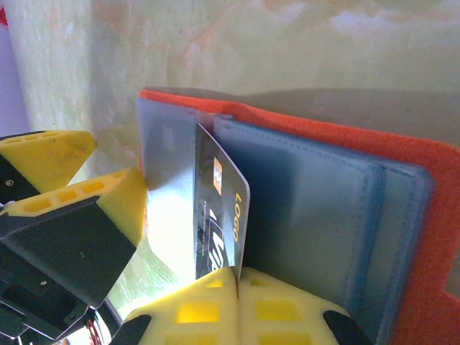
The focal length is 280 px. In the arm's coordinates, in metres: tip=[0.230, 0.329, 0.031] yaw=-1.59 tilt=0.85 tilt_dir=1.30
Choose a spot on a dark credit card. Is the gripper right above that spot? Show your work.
Dark credit card: pixel (221, 197)
Where the gripper would land: (261, 268)
Offset right in the image: about -0.014 m
Offset up in the image: about 0.025 m
Image right, in the arm's axes = (cos(yaw), sin(yaw)) = (cos(-1.59), sin(-1.59)) = (-0.019, -1.000)
Image up, in the arm's axes = (-sin(yaw), cos(yaw)) = (1.000, -0.019)
Move = offset right * image right + offset up * image up = -0.014 * (-0.019, -1.000) + 0.025 * (1.000, -0.019) = (0.025, 0.014) m
Goal = tip + move = (0.230, 0.329) + (0.025, 0.014) = (0.255, 0.343) m
Length of the move = sqrt(0.025^2 + 0.014^2) = 0.029 m
Lined up (within 0.02 m)? 0.029 >= 0.02, so no
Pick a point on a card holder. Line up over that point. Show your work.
Card holder: pixel (315, 205)
Where the gripper would land: (261, 268)
Offset right in the image: about 0.020 m
Offset up in the image: about 0.029 m
Image right, in the arm's axes = (cos(yaw), sin(yaw)) = (cos(-1.59), sin(-1.59)) = (-0.019, -1.000)
Image up, in the arm's axes = (-sin(yaw), cos(yaw)) = (1.000, -0.019)
Move = offset right * image right + offset up * image up = 0.020 * (-0.019, -1.000) + 0.029 * (1.000, -0.019) = (0.029, -0.021) m
Goal = tip + move = (0.230, 0.329) + (0.029, -0.021) = (0.259, 0.308) m
Length of the move = sqrt(0.029^2 + (-0.021)^2) = 0.036 m
Lined up before moving (within 0.02 m)? 0.036 >= 0.02, so no
